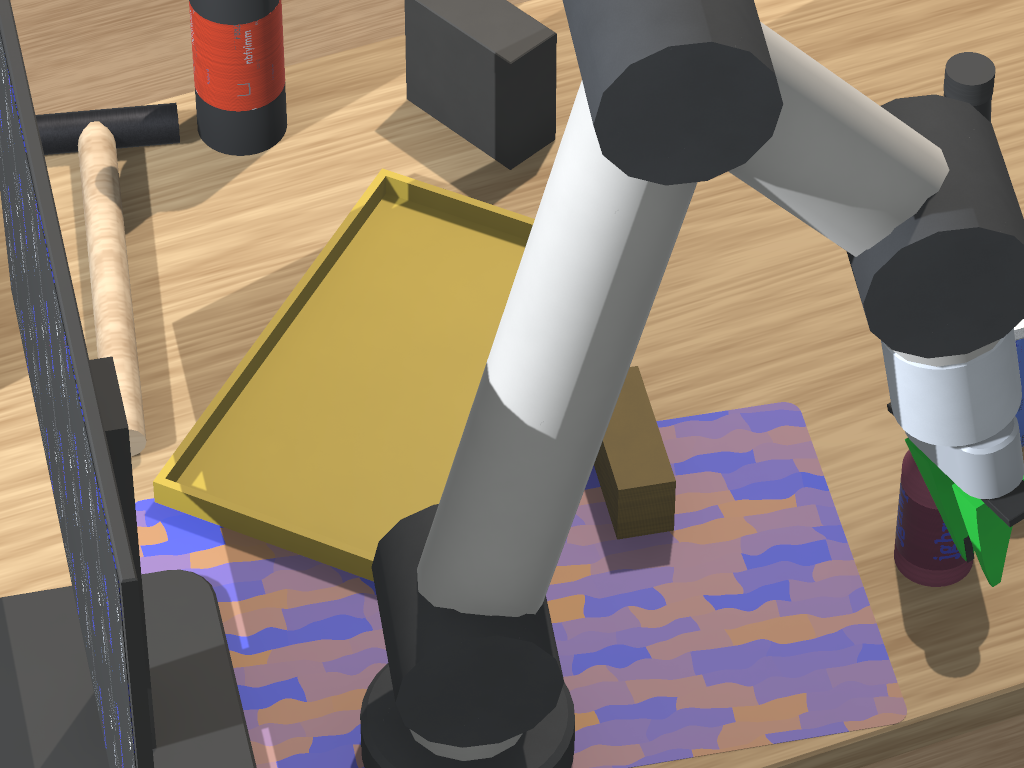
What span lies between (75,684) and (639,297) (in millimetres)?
501

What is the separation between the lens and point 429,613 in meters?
2.486

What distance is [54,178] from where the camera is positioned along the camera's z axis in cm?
295.4

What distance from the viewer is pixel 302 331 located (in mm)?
2850

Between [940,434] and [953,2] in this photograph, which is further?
[953,2]

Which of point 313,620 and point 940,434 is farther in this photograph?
point 313,620

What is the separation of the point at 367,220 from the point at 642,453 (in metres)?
0.305

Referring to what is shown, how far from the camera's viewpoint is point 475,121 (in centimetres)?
295.8

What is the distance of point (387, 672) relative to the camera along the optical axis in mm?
2609

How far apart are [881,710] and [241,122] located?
0.622 meters

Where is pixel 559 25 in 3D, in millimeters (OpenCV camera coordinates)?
(32, -245, 3060)

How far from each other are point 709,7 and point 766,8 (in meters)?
0.884

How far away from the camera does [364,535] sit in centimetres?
272.8

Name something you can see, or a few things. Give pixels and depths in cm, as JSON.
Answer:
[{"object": "tray", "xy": [357, 379], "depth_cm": 282.0}, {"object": "block", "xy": [636, 466], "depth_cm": 271.1}]

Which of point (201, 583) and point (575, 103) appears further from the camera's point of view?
point (201, 583)

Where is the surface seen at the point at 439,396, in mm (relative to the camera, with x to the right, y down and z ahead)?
(-45, 8, 2810)

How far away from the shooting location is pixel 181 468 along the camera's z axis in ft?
9.053

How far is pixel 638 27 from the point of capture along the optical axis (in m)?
2.191
